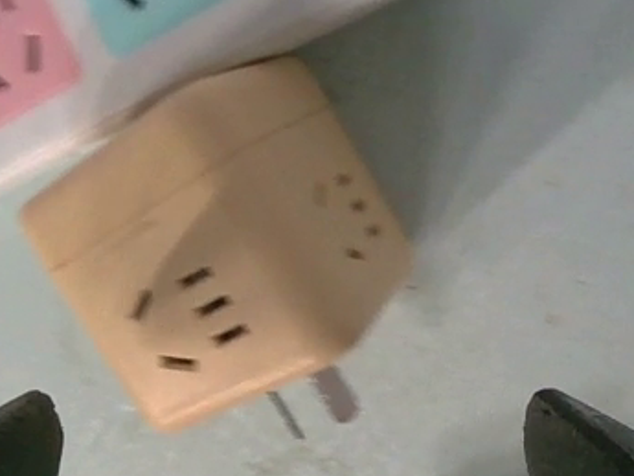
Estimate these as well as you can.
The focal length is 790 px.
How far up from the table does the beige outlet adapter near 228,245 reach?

0.057 m.

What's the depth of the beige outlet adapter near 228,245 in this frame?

0.145 m.

